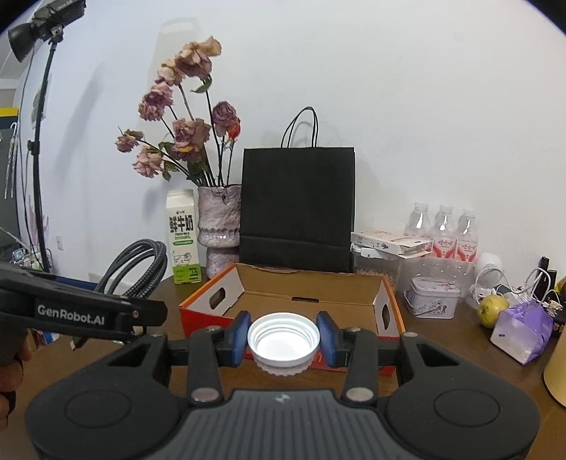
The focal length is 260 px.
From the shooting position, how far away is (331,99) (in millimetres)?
557

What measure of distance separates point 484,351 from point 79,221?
5.140 feet

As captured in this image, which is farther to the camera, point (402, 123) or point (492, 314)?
point (402, 123)

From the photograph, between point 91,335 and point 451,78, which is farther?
point 451,78

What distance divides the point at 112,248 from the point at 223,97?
2.544 feet

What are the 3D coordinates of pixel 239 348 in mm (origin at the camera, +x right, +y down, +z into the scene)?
(-18, 38, 101)

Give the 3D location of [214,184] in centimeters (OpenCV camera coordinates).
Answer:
(-17.0, -17.0, 60.7)

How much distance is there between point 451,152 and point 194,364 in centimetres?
65.9

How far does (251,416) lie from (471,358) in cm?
44.9

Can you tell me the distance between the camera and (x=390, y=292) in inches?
17.15

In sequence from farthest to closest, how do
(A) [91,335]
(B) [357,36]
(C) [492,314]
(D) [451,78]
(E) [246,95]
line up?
(E) [246,95] → (B) [357,36] → (D) [451,78] → (C) [492,314] → (A) [91,335]

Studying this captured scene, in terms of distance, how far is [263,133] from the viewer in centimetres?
63.5

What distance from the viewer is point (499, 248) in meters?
0.503

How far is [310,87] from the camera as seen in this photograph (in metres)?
0.562

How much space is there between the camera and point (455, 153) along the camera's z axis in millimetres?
492

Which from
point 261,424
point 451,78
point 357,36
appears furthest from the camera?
point 357,36

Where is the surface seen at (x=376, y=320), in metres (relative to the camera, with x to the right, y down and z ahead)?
(0.177, 0.125, 0.476)

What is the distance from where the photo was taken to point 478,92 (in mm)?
419

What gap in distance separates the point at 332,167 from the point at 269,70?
0.360 metres

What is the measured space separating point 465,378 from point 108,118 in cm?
123.3

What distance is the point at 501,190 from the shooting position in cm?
46.8

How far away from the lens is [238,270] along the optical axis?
0.581m

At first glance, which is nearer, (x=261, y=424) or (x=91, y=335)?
(x=261, y=424)
